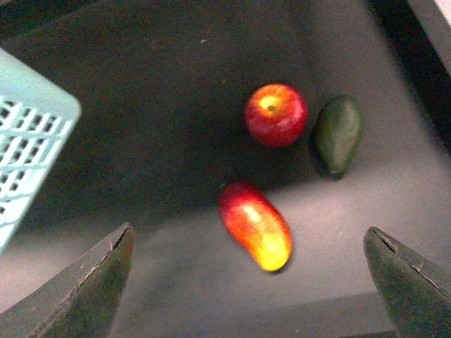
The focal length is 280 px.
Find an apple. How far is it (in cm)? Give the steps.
Position in the image: (276, 115)
Edges: (254, 137), (299, 93)
Size in pixels = sqrt((299 - 254)**2 + (137 - 93)**2) = 63 px
Real size ~ 7.9 cm
Depth = focal length * real size / size in pixels = 280 * 7.9 / 63 = 35.1 cm
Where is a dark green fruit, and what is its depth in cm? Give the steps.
Position in the image: (338, 133)
Edges: (325, 165), (351, 97)
Size in pixels = sqrt((351 - 325)**2 + (165 - 97)**2) = 73 px
Real size ~ 9.1 cm
Depth = focal length * real size / size in pixels = 280 * 9.1 / 73 = 34.9 cm
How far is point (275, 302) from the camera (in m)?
0.342
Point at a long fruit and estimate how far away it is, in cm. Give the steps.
Position in the image: (256, 224)
Edges: (224, 188), (287, 261)
Size in pixels = sqrt((287 - 224)**2 + (261 - 188)**2) = 96 px
Real size ~ 11.8 cm
Depth = focal length * real size / size in pixels = 280 * 11.8 / 96 = 34.4 cm
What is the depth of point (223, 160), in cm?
41.3
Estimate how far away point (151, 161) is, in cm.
44.7
